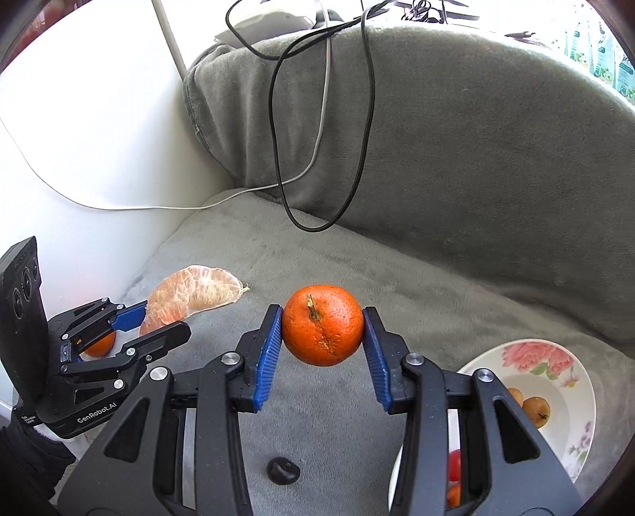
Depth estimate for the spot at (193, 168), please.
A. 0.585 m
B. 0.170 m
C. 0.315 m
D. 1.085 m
C
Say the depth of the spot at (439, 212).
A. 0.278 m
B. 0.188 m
B
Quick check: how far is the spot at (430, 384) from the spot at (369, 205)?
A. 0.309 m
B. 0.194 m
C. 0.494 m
B
